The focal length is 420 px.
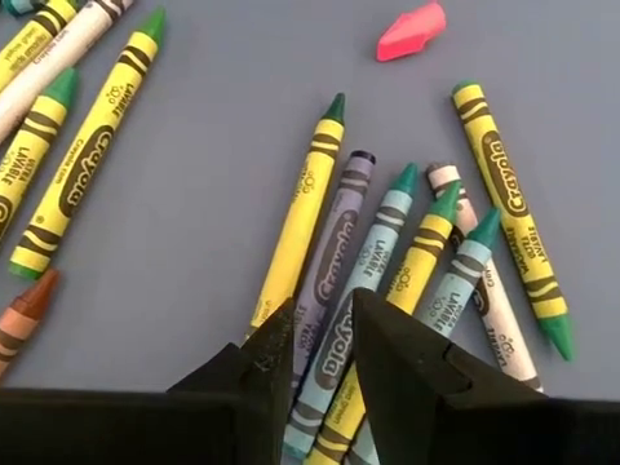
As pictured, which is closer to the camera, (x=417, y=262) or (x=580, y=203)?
(x=417, y=262)

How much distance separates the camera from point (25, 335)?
0.330 ft

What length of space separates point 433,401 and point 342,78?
11.1cm

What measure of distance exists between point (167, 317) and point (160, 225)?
0.087ft

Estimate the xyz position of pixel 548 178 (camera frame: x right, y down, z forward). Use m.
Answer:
(0.080, -0.018, 0.148)

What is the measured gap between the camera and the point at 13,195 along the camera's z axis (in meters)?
0.107

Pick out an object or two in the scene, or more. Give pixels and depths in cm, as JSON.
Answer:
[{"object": "purple crayon", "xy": [337, 246], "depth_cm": 12.2}]

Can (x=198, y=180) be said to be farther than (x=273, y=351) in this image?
Yes

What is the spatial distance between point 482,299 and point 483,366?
63mm

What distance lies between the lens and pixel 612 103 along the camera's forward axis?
0.532 feet

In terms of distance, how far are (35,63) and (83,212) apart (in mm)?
46

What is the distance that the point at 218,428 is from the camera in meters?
0.034

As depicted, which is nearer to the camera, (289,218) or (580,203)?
(289,218)

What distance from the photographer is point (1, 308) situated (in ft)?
0.341

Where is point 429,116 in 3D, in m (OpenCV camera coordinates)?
(0.040, -0.039, 0.145)

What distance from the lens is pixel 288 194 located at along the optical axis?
0.421 ft

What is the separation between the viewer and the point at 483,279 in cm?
12.7

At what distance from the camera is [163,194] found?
120 millimetres
